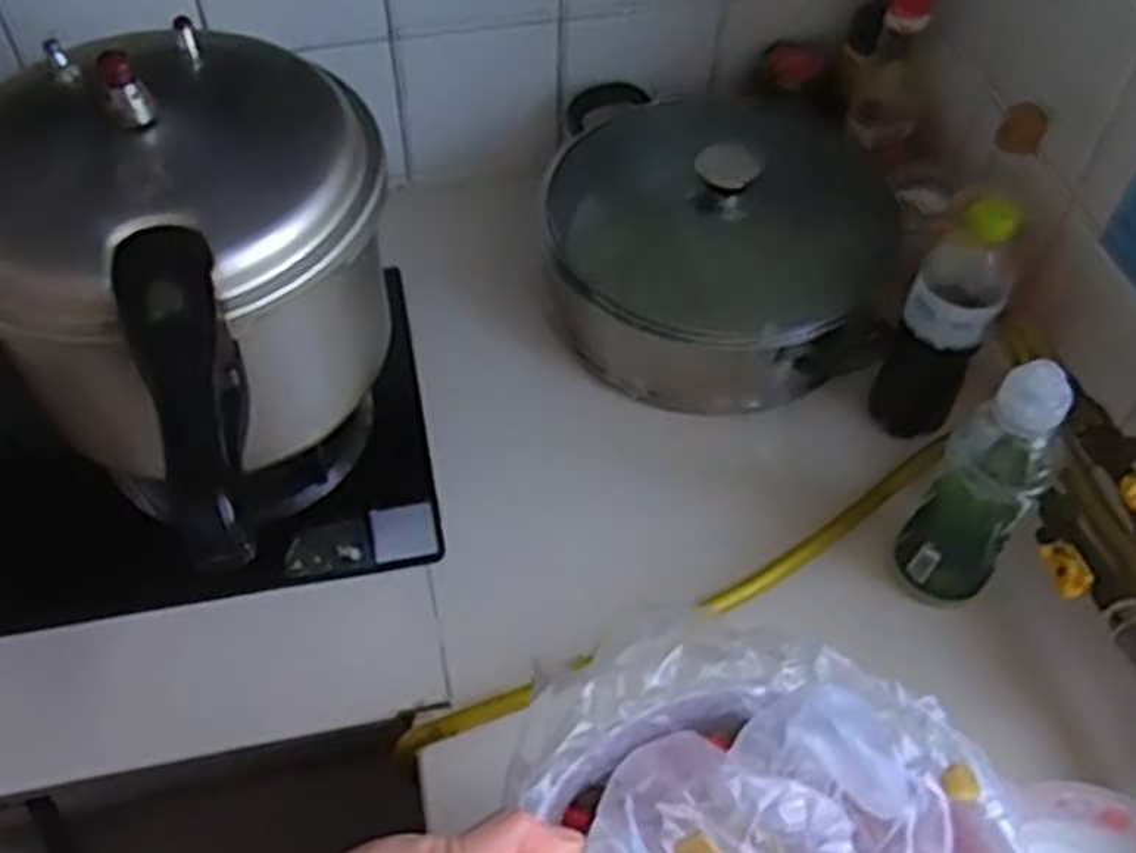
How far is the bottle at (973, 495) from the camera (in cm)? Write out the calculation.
Edges: (1061, 369), (914, 590)
Real size ≈ 18.1 cm
Apparent size = sqrt((1061 - 914)^2 + (590 - 369)^2) = 265 px
Focal length ≈ 1060 px
Distance from the camera = focal length * real size / apparent size = 1060 * 18.1 / 265 = 72.4 cm
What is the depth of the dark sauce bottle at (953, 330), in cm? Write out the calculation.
Edges: (1006, 198), (888, 432)
Real size ≈ 20.1 cm
Apparent size = sqrt((1006 - 888)^2 + (432 - 198)^2) = 262 px
Distance from the camera = focal length * real size / apparent size = 1060 * 20.1 / 262 = 81.3 cm
